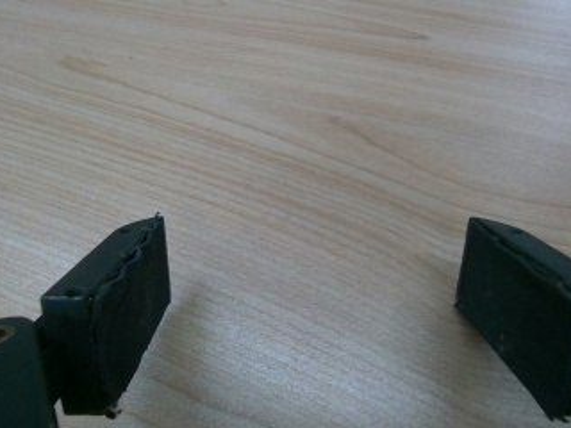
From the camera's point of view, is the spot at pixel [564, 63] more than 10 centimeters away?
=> Yep.
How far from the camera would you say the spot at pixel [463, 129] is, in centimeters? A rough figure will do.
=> 14
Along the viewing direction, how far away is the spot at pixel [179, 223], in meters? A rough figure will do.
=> 0.12
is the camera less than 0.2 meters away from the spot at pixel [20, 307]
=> Yep.
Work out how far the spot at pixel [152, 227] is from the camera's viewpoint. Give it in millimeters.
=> 85
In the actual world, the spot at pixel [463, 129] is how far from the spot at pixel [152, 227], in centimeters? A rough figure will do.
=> 11
